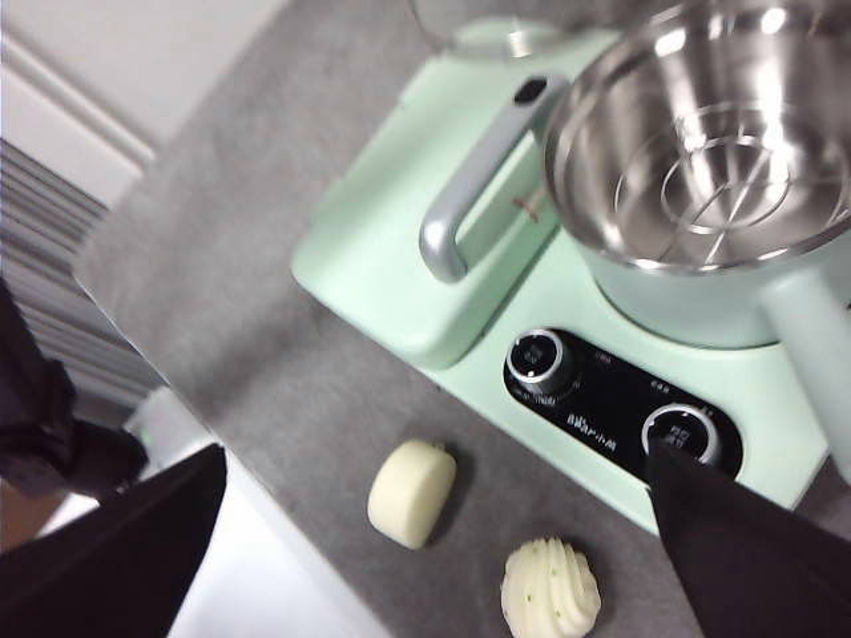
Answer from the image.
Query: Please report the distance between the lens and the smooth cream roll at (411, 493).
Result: 368 mm
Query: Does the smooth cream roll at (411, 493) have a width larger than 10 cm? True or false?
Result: false
